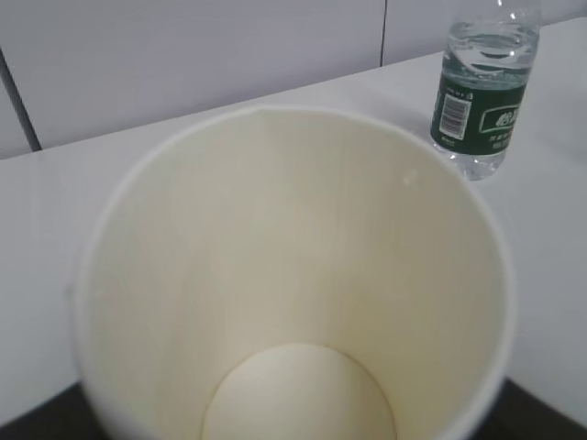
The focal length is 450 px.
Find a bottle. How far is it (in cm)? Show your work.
Pixel: (492, 46)
Edge pixels: (442, 75), (523, 94)
Size in the image = sqrt((523 - 442)^2 + (94 - 75)^2) = 83 px
Real size ≈ 5.5 cm
Depth = focal length * real size / size in the image = 450 * 5.5 / 83 = 29.8 cm
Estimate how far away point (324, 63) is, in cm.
51.3
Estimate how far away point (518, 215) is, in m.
0.316
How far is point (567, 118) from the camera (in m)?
0.426
